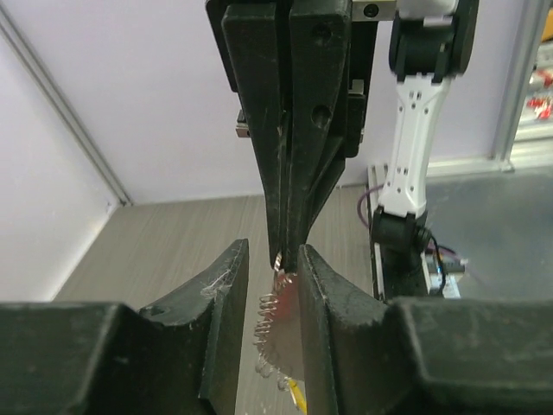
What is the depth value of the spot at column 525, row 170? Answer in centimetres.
71.7
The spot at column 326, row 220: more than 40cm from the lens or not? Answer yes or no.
yes
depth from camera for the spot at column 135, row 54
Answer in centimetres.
72.9
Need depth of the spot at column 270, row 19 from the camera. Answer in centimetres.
12.4
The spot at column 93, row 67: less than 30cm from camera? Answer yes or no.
no
